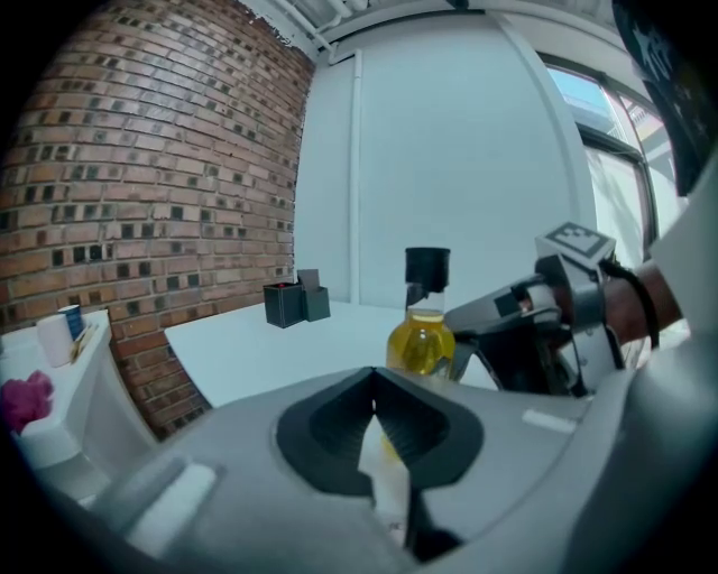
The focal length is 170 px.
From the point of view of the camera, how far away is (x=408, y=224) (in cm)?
61.0

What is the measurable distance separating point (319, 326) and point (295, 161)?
2.917ft

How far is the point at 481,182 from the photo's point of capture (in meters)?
0.476

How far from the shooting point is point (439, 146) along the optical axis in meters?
0.512

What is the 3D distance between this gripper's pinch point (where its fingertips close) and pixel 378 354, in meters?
0.250

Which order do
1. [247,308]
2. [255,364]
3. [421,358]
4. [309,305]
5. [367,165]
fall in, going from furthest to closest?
1. [367,165]
2. [247,308]
3. [309,305]
4. [255,364]
5. [421,358]

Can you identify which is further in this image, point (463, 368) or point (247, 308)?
point (247, 308)

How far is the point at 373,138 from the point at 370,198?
0.298 m

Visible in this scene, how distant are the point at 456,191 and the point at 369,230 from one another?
1.191ft

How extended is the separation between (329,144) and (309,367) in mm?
960

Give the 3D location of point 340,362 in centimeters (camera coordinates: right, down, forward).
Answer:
(-4.8, 15.1, 31.0)

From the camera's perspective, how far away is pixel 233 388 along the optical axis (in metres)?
0.204

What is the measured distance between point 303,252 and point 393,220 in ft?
1.567

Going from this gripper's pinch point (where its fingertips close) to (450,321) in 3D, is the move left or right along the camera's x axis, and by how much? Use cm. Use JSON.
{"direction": "right", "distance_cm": 7.4}

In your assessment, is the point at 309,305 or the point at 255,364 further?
the point at 309,305

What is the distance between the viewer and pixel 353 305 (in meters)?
0.688

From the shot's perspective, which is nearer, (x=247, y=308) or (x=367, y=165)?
(x=247, y=308)

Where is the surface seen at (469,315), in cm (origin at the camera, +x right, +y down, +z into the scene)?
(9.3, 2.7, 13.6)

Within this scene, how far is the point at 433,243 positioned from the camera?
58.2cm

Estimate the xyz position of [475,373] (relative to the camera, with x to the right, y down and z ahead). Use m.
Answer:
(0.199, 0.161, 0.255)

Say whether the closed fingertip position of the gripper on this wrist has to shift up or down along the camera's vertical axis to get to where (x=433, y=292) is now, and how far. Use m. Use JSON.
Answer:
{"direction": "up", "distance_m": 0.049}

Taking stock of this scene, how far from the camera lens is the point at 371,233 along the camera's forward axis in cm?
67.4

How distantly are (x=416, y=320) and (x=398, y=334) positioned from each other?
0.017 m

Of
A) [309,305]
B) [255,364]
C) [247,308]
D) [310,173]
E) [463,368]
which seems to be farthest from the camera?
[310,173]

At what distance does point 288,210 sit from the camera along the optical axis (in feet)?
2.621

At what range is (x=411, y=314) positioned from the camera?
113 millimetres

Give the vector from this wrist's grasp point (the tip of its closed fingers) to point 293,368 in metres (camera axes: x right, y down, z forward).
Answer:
(-0.141, 0.100, 0.171)
